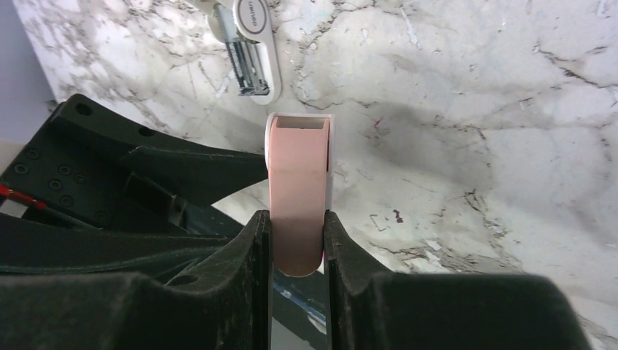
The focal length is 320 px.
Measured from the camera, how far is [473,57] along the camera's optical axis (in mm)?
133

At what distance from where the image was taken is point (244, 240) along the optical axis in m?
0.102

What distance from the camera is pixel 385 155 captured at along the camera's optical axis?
0.181 metres

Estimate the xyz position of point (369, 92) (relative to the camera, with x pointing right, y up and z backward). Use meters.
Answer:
(0.032, 0.045, -0.169)

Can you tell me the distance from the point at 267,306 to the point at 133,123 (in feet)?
0.457

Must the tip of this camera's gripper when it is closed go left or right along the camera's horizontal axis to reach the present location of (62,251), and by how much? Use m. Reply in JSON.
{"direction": "left", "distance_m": 0.100}

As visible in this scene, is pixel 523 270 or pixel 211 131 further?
pixel 211 131

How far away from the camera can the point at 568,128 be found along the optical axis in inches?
4.87

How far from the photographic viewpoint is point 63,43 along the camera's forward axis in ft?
1.283

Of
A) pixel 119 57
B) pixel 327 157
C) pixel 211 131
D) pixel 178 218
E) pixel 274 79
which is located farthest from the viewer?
pixel 119 57

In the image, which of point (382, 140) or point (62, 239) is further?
point (382, 140)

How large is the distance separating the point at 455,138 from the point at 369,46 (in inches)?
2.46

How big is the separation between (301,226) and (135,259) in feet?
0.251

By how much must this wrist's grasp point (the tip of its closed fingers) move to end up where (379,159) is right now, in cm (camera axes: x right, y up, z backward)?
(4.5, 2.9, -3.6)

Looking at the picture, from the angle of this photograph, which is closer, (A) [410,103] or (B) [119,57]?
(A) [410,103]

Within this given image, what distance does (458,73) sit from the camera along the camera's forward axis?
0.139 meters

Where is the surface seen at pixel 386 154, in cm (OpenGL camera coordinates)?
(4.3, 1.2, -18.0)

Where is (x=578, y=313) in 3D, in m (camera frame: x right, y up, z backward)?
(0.027, -0.014, -0.031)

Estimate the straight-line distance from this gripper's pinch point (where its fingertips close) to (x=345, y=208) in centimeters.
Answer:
7.6

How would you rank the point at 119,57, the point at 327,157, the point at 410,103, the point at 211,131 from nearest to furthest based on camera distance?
the point at 327,157
the point at 410,103
the point at 211,131
the point at 119,57

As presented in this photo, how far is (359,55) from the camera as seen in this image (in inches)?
6.43

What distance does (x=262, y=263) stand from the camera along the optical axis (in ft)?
0.338

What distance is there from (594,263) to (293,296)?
9.60 inches

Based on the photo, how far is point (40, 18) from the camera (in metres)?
0.401

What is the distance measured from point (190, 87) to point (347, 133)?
154 millimetres

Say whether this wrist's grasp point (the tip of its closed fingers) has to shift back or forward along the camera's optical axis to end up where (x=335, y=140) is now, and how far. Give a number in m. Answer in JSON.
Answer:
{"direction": "forward", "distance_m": 0.048}

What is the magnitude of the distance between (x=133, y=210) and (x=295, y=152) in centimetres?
12.4
